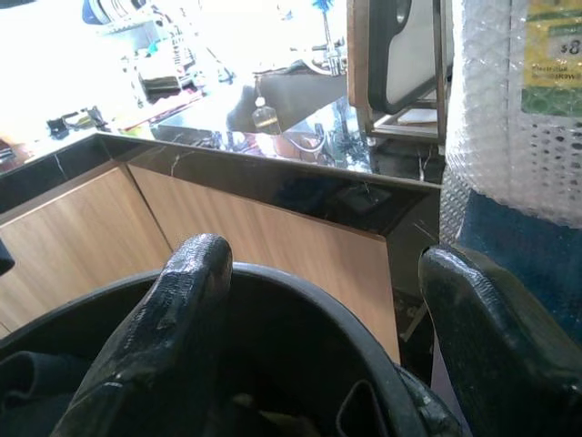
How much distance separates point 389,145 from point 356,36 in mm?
184

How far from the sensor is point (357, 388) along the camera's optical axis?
0.399ft

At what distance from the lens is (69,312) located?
25.1 centimetres

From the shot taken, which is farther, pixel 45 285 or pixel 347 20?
pixel 45 285

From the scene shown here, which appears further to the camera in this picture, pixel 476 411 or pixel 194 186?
pixel 194 186

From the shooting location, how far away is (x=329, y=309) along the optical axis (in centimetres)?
17.3

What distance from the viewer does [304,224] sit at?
67.2cm

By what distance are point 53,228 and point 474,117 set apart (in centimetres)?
130.4

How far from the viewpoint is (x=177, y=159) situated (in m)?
0.903

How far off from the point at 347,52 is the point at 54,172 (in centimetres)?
111.4

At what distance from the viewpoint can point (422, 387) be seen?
0.348ft

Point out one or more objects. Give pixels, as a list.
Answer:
- dark glossy countertop (272, 173)

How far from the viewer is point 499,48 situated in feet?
0.586

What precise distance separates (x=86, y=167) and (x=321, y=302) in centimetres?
127.8

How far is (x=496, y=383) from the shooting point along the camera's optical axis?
0.219 ft

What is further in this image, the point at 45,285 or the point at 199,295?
the point at 45,285

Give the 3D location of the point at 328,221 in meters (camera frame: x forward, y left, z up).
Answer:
(0.604, -0.055, -0.007)

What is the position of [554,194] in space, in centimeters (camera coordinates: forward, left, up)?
(20.0, -14.0, 1.2)
